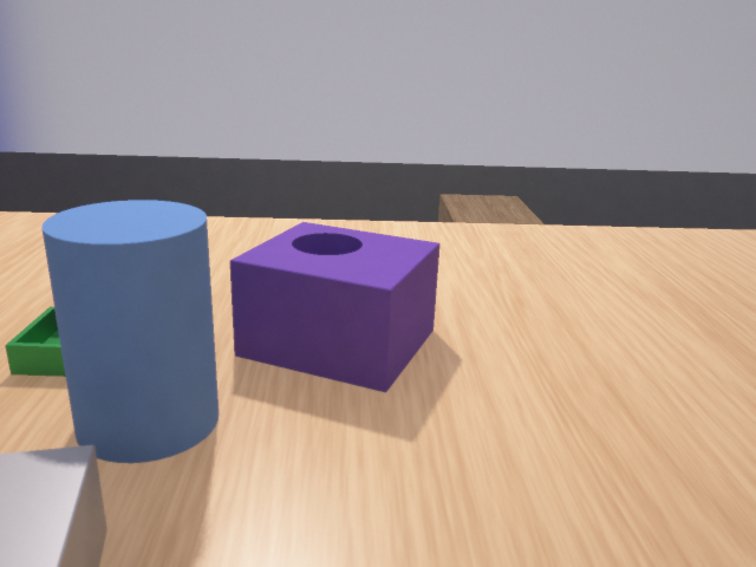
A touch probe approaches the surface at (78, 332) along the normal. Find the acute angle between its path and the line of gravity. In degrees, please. Approximately 90 deg
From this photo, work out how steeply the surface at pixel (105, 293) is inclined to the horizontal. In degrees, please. Approximately 90 deg
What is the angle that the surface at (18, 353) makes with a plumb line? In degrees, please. Approximately 0 deg
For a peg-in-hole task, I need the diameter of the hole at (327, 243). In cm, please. Approximately 3.7 centimeters
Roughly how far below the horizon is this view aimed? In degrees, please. Approximately 22 deg
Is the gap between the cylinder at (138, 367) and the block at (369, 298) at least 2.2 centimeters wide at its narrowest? Yep
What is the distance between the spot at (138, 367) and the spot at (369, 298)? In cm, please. Approximately 10.2 centimeters
